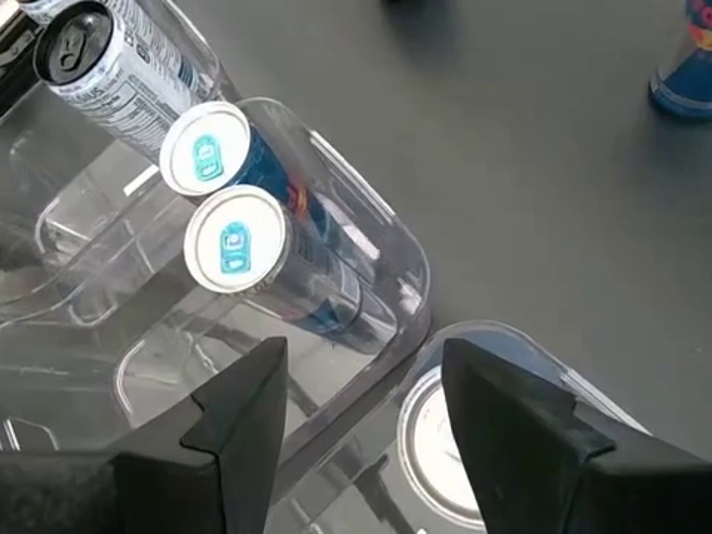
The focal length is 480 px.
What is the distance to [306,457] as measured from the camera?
321mm

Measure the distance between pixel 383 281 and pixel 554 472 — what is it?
27.7 cm

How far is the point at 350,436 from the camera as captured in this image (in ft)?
1.042

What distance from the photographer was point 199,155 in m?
0.236

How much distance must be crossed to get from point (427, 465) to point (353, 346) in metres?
0.156

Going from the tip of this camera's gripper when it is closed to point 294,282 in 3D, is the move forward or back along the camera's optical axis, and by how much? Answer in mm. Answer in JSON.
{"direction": "forward", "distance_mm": 121}

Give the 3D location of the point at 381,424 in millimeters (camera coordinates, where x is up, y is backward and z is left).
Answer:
(-103, -315, -16)

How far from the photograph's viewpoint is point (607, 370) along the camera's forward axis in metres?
0.292

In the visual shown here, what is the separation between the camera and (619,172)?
1.058 feet

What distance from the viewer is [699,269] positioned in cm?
29.5

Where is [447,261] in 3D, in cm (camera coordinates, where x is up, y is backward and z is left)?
(0.4, -33.5, -6.2)

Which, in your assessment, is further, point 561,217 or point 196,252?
point 561,217

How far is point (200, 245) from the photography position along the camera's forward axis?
0.223m

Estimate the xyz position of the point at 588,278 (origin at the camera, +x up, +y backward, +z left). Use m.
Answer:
(-0.007, -0.309, -0.144)

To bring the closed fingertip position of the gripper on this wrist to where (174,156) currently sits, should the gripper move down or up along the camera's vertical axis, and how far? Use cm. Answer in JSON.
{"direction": "up", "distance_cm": 7.6}

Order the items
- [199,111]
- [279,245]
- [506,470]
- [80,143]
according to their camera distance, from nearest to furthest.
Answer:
[506,470] → [279,245] → [199,111] → [80,143]

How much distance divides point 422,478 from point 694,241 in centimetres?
23.3

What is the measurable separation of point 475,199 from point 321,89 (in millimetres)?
164

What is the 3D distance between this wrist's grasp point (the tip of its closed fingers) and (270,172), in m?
0.166

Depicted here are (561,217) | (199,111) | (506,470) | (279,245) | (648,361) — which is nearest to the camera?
(506,470)

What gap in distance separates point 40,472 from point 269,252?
0.182m

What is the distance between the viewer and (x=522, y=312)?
313 millimetres

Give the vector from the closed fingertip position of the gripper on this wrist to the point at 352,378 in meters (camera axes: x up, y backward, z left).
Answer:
(-0.057, -0.219, 0.006)

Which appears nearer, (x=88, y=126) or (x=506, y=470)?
(x=506, y=470)

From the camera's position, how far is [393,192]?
1.182ft

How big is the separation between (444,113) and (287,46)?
6.43 inches
